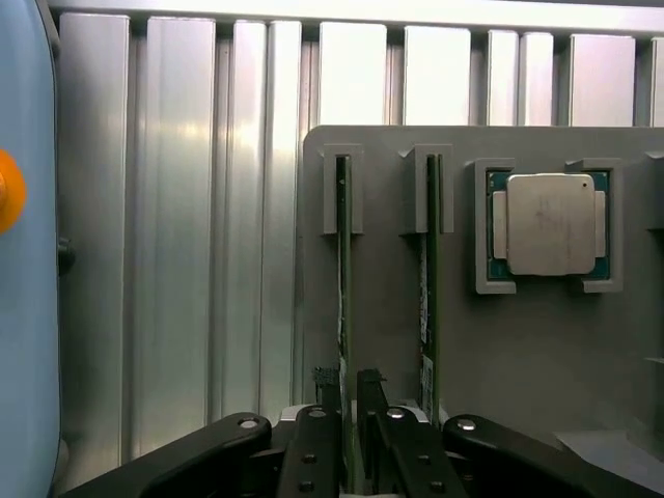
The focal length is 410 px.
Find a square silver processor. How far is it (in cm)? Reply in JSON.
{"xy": [550, 215], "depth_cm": 17.1}
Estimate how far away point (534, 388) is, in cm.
18.6
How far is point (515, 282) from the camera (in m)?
0.174
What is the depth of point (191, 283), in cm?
19.0
